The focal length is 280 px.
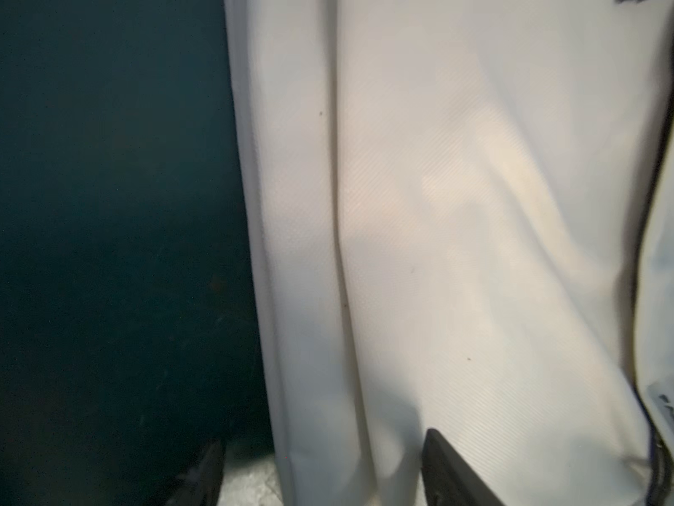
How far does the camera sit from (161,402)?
0.288 feet

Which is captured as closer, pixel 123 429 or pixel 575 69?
pixel 123 429

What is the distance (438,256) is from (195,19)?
113 millimetres

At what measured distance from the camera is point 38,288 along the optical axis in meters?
0.08

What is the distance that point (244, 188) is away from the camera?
0.10m

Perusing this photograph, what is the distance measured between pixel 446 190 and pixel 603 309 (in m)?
0.10

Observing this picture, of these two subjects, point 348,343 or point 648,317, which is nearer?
point 348,343

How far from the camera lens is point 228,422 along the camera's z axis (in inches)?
3.74

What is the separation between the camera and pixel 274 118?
0.319 feet

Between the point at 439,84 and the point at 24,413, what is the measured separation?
16.1 centimetres

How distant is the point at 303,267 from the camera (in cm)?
10.3

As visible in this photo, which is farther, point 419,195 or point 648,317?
point 648,317

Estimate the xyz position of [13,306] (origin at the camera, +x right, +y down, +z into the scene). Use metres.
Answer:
(-0.093, 0.014, 0.076)

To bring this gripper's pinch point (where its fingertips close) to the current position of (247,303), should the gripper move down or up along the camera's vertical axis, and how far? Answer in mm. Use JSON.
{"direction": "up", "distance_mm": 36}

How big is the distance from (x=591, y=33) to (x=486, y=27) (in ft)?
0.16

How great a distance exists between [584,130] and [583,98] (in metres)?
0.01

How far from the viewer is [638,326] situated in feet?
0.45

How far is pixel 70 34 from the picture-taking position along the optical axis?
0.08 meters

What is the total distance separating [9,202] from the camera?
7.7 centimetres

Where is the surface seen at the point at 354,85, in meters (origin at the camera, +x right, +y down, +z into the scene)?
(0.005, -0.051, 0.094)

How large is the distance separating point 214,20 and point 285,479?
0.496 ft

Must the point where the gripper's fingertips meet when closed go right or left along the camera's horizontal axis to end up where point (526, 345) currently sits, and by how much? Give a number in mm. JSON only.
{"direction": "right", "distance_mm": 82}

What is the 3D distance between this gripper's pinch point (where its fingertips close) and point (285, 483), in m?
0.03

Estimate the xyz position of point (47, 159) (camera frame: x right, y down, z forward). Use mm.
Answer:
(-86, -26, 80)

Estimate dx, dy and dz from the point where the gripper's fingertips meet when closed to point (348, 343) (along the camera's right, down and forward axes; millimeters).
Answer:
(9, -20, 15)
